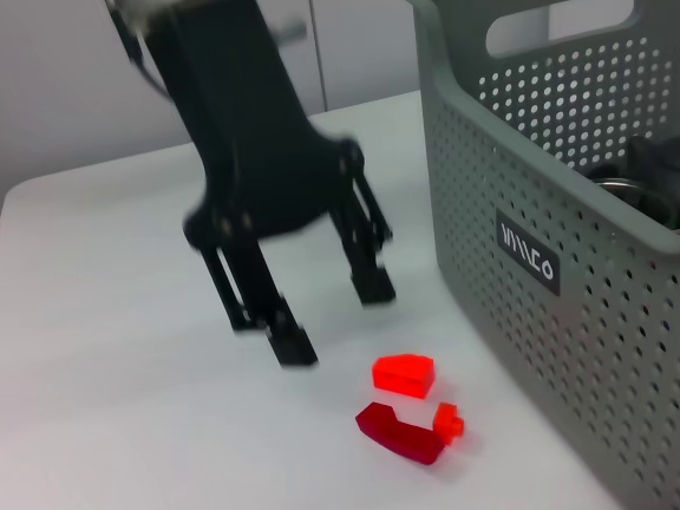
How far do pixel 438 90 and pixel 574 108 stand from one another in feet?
0.66

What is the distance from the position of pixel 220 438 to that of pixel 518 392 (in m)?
0.17

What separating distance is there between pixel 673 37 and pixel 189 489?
0.44 m

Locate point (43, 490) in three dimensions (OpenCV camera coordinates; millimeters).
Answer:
(-161, 128, 393)

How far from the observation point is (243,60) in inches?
12.72

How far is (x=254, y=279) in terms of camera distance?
14.41 inches

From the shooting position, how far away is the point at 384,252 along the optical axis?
53.9 centimetres

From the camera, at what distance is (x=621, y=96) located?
523 millimetres

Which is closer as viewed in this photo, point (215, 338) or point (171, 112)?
point (215, 338)

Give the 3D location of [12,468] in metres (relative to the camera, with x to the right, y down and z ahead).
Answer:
(-0.185, 0.121, 0.410)

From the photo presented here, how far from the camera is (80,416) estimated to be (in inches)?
17.20

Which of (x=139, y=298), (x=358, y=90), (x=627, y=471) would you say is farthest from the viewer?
(x=358, y=90)

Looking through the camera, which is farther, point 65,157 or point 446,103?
point 65,157

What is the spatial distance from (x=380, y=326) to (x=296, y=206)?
0.15m

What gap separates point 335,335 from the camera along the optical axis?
46.5cm

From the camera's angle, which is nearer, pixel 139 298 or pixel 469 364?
pixel 469 364

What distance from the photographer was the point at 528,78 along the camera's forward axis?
0.50 meters

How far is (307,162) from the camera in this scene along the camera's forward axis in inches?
13.27

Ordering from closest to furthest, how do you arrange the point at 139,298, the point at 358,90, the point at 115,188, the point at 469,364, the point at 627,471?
the point at 627,471
the point at 469,364
the point at 139,298
the point at 115,188
the point at 358,90

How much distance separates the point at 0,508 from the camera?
38.6 cm

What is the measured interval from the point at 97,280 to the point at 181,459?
0.21 meters

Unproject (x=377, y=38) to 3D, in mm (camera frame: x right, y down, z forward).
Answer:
(40, -235, 777)

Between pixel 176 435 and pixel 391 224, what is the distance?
0.24 metres
